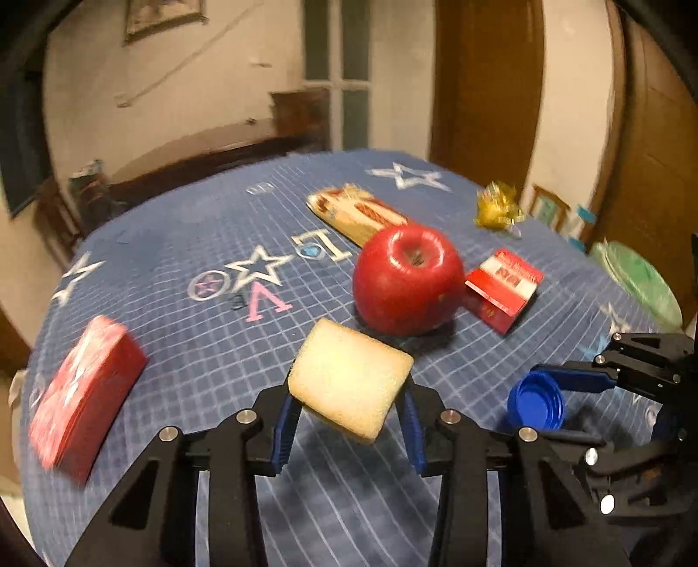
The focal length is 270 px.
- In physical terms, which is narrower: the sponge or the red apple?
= sponge
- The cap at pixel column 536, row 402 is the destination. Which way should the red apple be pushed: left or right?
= right
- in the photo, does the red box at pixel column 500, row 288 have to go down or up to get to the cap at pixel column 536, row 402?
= down
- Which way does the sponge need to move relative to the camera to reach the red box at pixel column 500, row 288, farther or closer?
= farther
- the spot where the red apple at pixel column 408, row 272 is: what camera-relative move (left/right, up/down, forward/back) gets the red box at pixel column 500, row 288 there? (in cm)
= left by 8.7, up by 0.7 and back by 4.0
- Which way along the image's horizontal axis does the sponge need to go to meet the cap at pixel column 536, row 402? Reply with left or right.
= right
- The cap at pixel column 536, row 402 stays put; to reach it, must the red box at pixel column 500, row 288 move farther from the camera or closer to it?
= closer
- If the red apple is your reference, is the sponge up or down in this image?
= down
